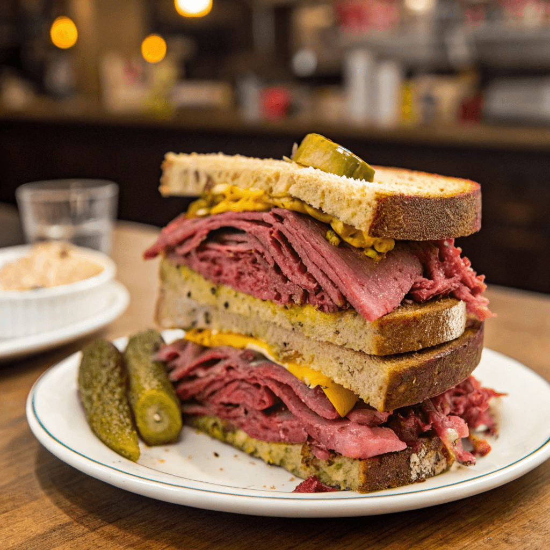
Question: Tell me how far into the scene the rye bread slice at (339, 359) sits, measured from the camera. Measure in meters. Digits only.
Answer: 0.363

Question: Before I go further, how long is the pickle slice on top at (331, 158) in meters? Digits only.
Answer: 0.029

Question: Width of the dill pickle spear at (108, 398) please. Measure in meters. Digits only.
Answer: 0.017

